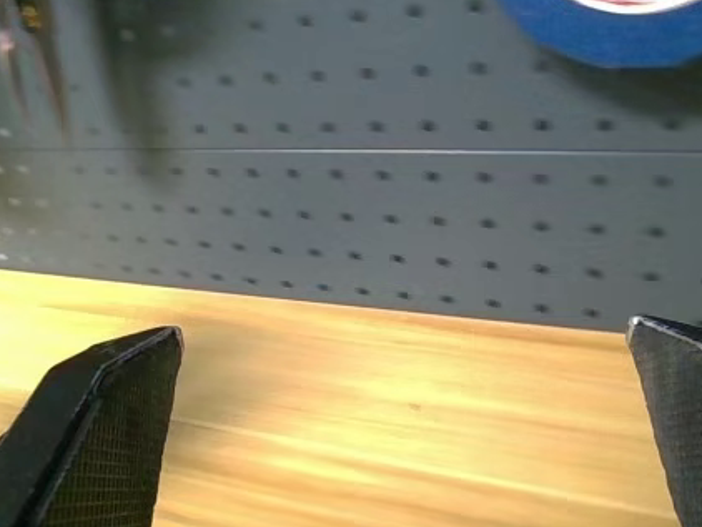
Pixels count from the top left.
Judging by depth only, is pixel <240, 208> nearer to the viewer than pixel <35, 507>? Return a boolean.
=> false
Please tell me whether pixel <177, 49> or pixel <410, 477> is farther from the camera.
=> pixel <177, 49>
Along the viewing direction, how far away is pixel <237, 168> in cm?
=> 36.9 cm
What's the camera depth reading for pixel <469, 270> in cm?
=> 35.9 cm
